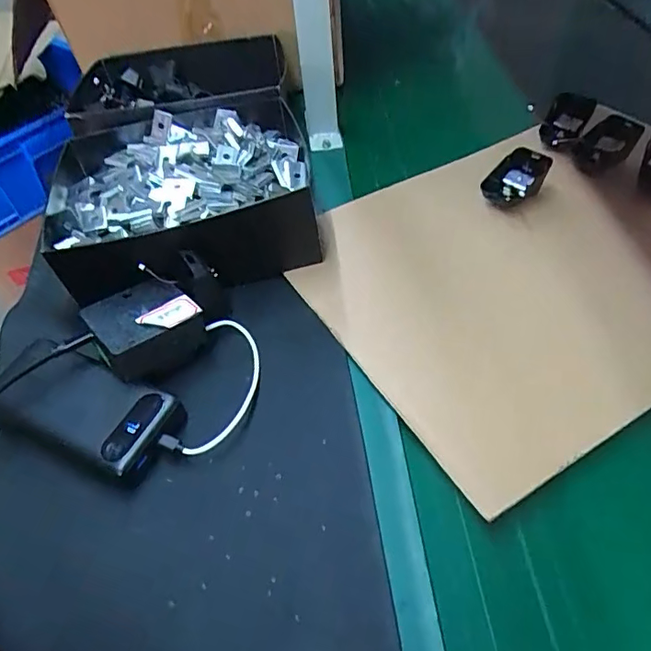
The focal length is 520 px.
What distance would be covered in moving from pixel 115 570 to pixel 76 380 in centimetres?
15.3

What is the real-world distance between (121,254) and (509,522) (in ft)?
1.193

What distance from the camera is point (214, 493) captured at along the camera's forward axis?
1.209 feet

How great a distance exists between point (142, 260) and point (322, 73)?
366mm

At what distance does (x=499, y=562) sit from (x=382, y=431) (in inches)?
4.55

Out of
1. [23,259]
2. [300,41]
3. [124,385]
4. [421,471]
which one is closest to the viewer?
[421,471]

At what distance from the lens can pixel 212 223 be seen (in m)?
0.439

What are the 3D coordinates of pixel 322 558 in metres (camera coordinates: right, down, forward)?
(-0.002, 0.152, 0.338)

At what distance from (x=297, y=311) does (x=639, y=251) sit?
1.100ft

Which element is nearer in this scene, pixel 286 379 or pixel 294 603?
pixel 294 603

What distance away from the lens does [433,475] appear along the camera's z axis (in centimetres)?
36.7

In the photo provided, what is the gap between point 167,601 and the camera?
0.327 meters

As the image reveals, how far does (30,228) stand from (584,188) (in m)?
1.042

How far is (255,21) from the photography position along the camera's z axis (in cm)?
68.9

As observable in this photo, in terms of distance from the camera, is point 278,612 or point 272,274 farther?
point 272,274

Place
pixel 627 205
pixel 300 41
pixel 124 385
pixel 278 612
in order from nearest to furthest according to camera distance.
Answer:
pixel 278 612 → pixel 124 385 → pixel 627 205 → pixel 300 41

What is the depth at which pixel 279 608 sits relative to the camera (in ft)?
1.044

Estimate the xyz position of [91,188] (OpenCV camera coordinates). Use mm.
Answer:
(-230, -135, 509)

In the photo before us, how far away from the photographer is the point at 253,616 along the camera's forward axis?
31.7cm

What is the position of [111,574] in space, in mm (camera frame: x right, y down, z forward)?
(-142, 165, 344)

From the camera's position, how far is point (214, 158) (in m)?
0.506

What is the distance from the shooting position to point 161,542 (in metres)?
0.349

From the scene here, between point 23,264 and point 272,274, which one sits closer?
point 272,274
